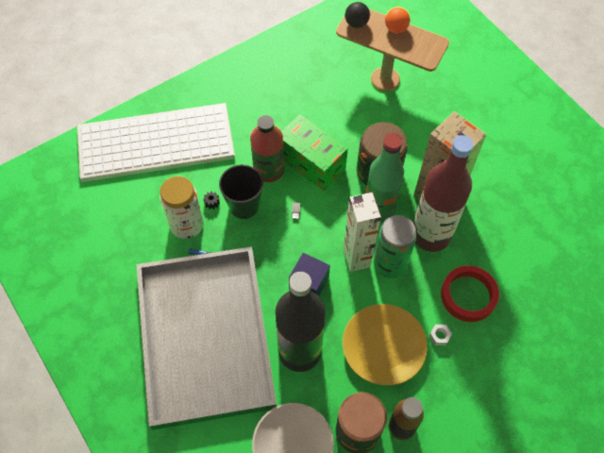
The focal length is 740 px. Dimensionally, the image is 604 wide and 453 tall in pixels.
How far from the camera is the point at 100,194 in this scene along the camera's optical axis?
1424mm

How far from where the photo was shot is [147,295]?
1.32 meters

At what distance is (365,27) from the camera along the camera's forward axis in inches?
56.86

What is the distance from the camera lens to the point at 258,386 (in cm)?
124.9

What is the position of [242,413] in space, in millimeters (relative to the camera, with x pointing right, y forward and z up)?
(-99, 1225, -310)

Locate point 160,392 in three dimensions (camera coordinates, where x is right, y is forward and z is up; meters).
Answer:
(-0.237, 1.244, -0.279)

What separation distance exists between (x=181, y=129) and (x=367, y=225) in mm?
483

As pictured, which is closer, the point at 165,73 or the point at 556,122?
the point at 556,122

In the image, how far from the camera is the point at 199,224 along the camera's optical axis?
1.36 meters

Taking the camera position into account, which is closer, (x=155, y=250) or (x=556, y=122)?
(x=155, y=250)

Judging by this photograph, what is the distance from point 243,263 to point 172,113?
1.187 ft

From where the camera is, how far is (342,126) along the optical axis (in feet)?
4.92

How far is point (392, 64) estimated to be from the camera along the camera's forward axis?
4.906 feet

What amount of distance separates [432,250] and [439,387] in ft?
0.83

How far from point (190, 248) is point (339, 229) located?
0.28m

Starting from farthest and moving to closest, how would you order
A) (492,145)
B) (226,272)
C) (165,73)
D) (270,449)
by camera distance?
(165,73), (492,145), (226,272), (270,449)

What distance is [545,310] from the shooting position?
1317 mm

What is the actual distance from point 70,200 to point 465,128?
749mm

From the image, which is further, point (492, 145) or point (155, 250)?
point (492, 145)

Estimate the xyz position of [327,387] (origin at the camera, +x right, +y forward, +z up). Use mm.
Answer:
(44, 1251, -272)

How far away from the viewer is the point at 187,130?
147.7 centimetres

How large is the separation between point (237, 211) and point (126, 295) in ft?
0.82

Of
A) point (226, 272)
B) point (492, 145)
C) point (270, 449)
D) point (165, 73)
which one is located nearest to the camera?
point (270, 449)
